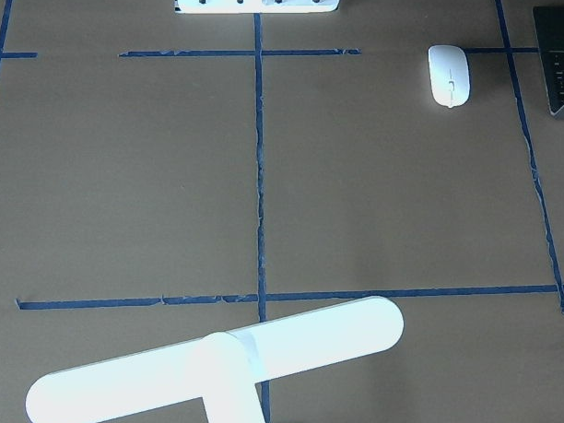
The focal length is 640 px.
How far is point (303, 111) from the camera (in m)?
0.958
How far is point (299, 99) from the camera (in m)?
0.965
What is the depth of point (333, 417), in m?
0.781
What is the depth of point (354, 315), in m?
0.479
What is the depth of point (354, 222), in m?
0.884
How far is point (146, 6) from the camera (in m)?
1.021
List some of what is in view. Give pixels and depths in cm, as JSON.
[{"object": "white computer mouse", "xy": [448, 64], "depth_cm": 97.5}]
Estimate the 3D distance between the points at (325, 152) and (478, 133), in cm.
23.6
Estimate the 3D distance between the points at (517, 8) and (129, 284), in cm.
76.5
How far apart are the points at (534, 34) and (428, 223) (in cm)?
38.8
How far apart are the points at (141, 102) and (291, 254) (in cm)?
33.1
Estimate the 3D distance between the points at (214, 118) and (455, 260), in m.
0.407
